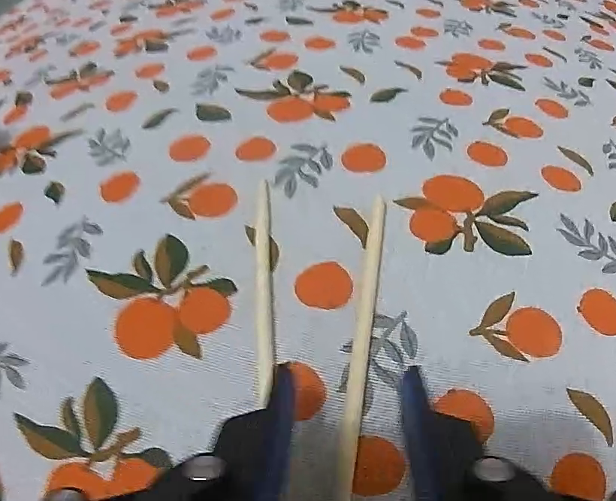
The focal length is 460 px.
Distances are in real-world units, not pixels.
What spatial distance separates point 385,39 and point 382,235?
185 mm

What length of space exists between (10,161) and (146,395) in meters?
0.19

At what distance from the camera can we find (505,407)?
0.440 feet

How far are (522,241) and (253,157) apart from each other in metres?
0.13

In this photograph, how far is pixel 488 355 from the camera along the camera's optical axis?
0.482 feet

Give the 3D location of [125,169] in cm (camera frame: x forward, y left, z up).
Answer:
(22.0, 9.3, 4.1)

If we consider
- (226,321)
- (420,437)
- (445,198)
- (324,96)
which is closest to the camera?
(420,437)

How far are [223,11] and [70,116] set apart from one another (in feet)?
0.55

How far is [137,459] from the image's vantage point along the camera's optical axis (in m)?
0.13

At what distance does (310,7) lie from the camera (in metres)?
0.35

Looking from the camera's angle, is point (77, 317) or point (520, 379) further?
point (77, 317)

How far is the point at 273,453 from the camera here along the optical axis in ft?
0.29

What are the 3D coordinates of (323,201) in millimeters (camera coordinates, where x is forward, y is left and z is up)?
(197, -6, 21)

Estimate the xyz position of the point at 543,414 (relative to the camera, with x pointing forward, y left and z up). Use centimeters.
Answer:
(13.1, -7.6, -5.4)

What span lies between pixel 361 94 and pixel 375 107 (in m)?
0.02

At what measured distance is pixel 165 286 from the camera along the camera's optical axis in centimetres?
17.3

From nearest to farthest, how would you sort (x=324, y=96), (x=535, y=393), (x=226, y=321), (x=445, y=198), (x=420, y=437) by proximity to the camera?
(x=420, y=437), (x=535, y=393), (x=226, y=321), (x=445, y=198), (x=324, y=96)

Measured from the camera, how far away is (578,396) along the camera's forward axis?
0.13 meters

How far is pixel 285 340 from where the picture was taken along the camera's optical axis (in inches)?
6.13

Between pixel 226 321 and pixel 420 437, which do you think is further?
pixel 226 321

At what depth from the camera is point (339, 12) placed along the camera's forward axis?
336 millimetres

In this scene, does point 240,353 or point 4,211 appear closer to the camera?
point 240,353

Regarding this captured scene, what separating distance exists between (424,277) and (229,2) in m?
0.32
